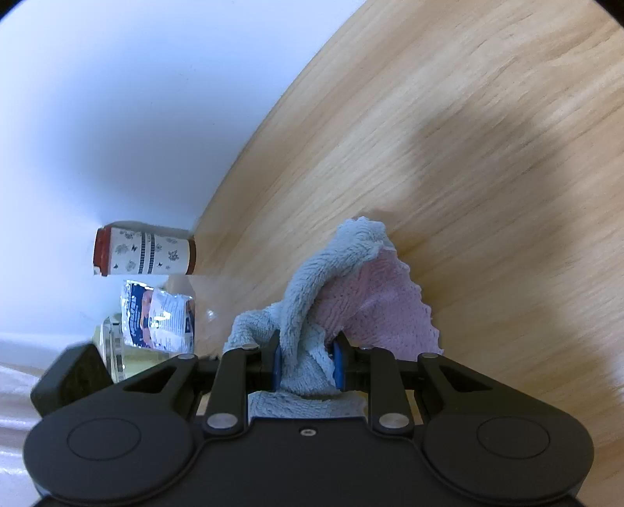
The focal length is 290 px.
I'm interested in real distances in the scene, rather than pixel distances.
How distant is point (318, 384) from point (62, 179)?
0.429 meters

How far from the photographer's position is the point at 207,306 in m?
0.438

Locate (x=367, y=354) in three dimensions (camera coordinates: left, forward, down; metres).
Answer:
(-0.020, 0.091, 0.027)

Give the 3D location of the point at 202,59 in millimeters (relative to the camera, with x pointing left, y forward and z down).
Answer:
(104, 225, -210)

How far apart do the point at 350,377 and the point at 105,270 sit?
459 millimetres

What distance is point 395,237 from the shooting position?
183mm

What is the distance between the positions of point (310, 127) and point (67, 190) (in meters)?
0.359

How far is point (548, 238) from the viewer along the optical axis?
10.5 cm

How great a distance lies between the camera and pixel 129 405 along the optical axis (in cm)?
5.5

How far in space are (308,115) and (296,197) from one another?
0.084 m

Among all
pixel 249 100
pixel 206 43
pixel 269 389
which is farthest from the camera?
pixel 249 100

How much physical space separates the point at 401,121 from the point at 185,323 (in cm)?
45.1

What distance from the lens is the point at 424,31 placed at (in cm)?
15.0

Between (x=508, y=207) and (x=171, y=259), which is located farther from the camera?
(x=171, y=259)

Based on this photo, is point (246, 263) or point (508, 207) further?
point (246, 263)

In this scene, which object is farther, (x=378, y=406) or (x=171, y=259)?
(x=171, y=259)

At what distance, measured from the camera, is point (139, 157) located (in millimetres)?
319

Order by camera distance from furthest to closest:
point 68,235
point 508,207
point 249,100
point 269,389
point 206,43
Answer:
1. point 68,235
2. point 249,100
3. point 206,43
4. point 508,207
5. point 269,389

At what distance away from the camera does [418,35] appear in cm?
15.5

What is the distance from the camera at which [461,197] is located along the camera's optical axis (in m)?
0.146

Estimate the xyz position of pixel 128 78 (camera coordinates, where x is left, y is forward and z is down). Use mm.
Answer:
(182, 210, -196)

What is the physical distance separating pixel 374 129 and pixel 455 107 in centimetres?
6.7

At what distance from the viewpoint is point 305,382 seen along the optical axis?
0.354 ft
